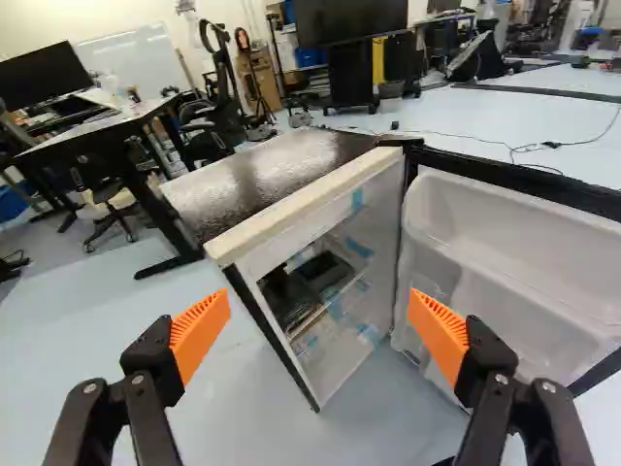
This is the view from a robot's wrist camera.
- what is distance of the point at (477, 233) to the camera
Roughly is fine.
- 0.44 m.
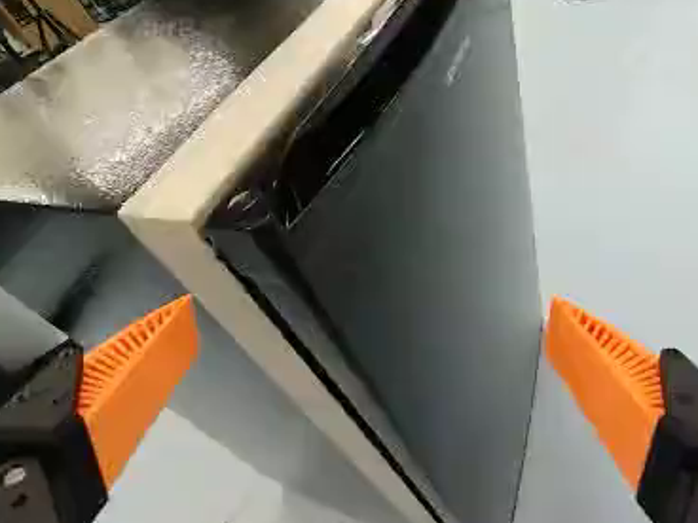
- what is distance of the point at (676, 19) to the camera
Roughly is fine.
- 1.56 m.
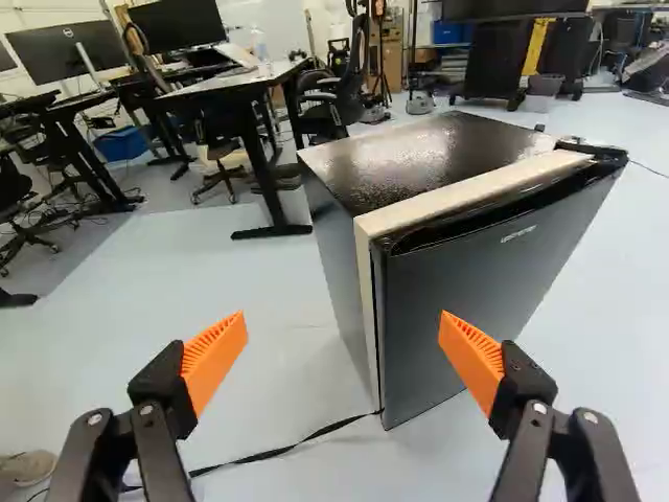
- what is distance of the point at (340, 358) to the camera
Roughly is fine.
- 0.99 m.
